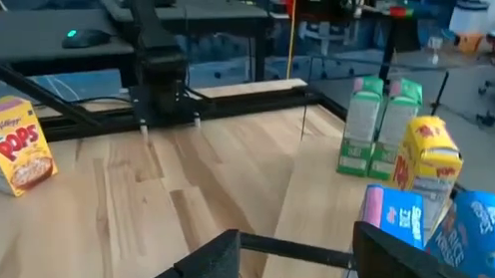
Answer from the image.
Q1. left/right + up/down from the gripper axis to the blue cereal box at (480, 242)
In centimeters, please.
A1. 12.4 centimeters right, 5.3 centimeters down

Q2. Is the blue cereal box at (480, 242) beyond where the jaws end up after a 4 centimeters advance along their pointing direction? Write 1 for yes and 0 for no.
A2. 1

